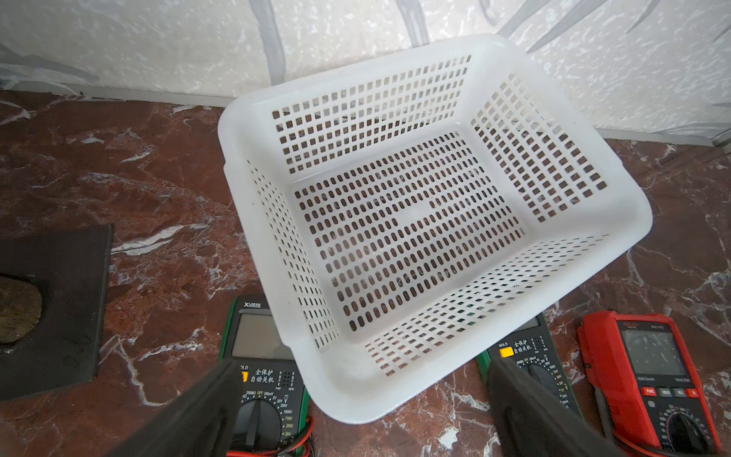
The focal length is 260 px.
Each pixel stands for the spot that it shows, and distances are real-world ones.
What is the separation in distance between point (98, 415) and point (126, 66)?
0.38m

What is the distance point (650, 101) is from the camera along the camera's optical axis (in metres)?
0.42

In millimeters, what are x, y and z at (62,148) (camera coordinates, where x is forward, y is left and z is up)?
(305, 360, 88)

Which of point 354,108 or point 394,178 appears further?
point 394,178

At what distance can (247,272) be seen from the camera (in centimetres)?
28.2

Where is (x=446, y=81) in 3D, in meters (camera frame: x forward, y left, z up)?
(0.320, -0.103, 0.170)

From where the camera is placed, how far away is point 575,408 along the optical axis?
0.25 metres

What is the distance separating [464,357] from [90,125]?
481 mm

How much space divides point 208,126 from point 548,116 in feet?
1.38

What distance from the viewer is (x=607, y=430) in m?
0.26

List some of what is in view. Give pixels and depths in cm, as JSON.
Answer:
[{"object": "large grey screen", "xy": [653, 352], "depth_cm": 25.9}]

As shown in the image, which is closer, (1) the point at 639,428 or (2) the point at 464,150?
(1) the point at 639,428

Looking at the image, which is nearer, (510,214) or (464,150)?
(510,214)

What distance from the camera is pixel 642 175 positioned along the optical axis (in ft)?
1.33

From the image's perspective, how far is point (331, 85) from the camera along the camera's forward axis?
10.14 inches

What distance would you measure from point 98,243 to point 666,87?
789 mm

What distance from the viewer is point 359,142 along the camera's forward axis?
325 mm

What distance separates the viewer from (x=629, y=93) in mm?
402
